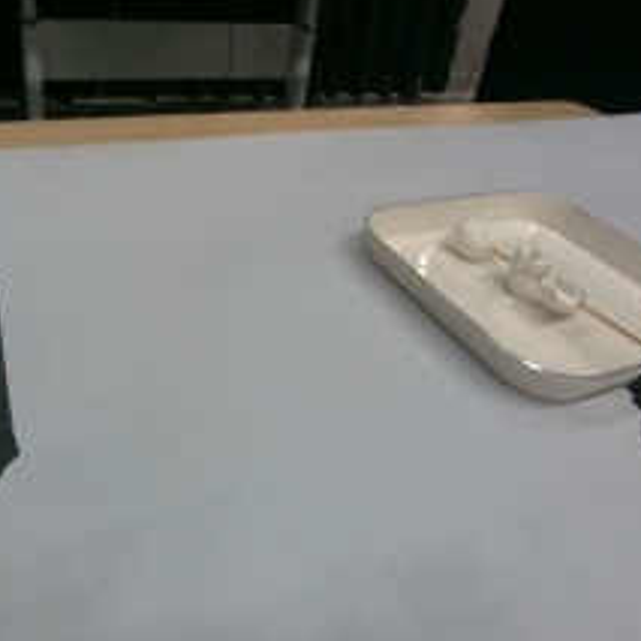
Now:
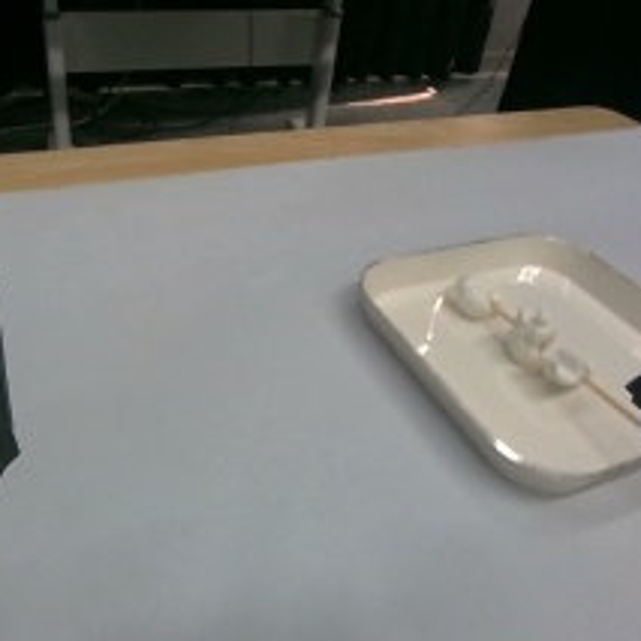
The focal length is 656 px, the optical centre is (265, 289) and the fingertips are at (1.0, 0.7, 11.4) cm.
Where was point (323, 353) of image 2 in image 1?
[334, 287]
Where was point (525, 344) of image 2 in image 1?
[524, 276]
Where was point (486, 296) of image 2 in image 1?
[484, 238]
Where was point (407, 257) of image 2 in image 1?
[408, 205]
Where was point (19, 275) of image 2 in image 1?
[25, 224]
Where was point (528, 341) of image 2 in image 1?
[527, 273]
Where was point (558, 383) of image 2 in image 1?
[556, 311]
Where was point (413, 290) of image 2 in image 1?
[414, 237]
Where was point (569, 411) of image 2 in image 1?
[568, 335]
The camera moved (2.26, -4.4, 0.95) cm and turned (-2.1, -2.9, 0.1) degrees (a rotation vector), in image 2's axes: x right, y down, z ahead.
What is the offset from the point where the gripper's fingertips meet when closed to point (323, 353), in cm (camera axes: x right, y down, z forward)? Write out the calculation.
In image 1: (334, 287)
Lens distortion: small
With the camera's turn undone = (334, 287) rotated by (2.1, 2.9, -0.1) degrees = (368, 263)
Parallax in y = 263 - 353 = -90 px
Pixels from centre = 263 - 289 = -26 px
Depth = (focal length * move down - pixels from centre * move ahead) / parallax = (656 * (-4.4) - (-26) * 0.95) / (-90) = (-2886.4 - (-24.7)) / (-90) = -2861.7 / (-90) = 31.8 cm
Right of the camera = (x - centre x) * depth / focal length = (323 - 265) * 31.8 / 656 = 2.8 cm
Down from the camera = (y - centre y) * depth / focal length = (353 - 289) * 31.8 / 656 = 3.1 cm
From the fingertips = (right, down, depth) - fingertips = (2.8, 3.1, 31.8) - (1.0, 0.7, 11.4) = (1.8, 2.4, 20.4) cm
Is that point where the fingertips would close? no
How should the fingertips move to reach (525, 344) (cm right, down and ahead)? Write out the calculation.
In image 1: (524, 276)
Lens distortion: small
With the camera's turn undone = (524, 276) rotated by (2.1, 2.9, -0.1) degrees = (564, 251)
Parallax in y = 251 - 344 = -93 px
Pixels from centre = 251 - 289 = -38 px
Depth = (focal length * move down - pixels from centre * move ahead) / parallax = (656 * (-4.4) - (-38) * 0.95) / (-93) = (-2886.4 - (-36.1)) / (-93) = -2850.3 / (-93) = 30.6 cm
Right of the camera = (x - centre x) * depth / focal length = (525 - 265) * 30.6 / 656 = 12.1 cm
Down from the camera = (y - centre y) * depth / focal length = (344 - 289) * 30.6 / 656 = 2.6 cm
From the fingertips = (right, down, depth) - fingertips = (12.1, 2.6, 30.6) - (1.0, 0.7, 11.4) = (11.1, 1.9, 19.2) cm
Is that point where the fingertips would close? no
